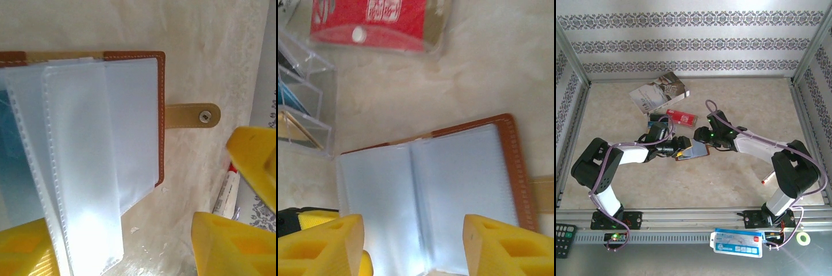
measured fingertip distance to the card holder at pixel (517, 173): 75 millimeters
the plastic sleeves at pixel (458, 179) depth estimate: 152 millimeters
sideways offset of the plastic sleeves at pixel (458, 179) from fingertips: Right by 31 millimeters
